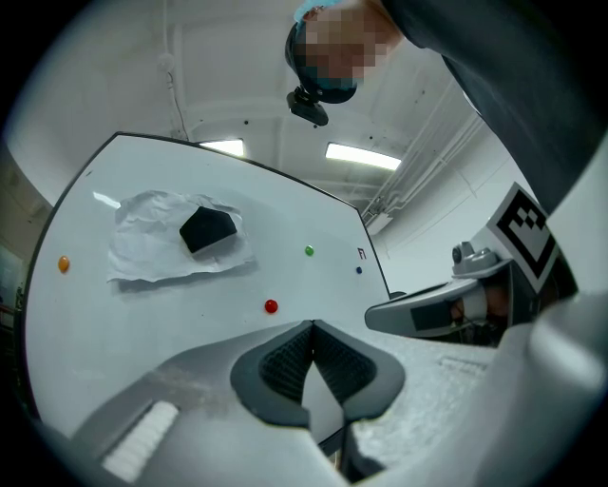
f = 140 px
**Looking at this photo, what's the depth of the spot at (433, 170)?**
About 76.1 inches

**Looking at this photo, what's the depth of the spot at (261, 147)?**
About 83.6 inches

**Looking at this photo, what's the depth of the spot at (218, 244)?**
About 11.1 inches

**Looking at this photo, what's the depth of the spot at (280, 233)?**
About 16.1 inches

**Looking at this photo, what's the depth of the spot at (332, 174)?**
About 111.4 inches

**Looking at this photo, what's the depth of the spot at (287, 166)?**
About 100.0 inches

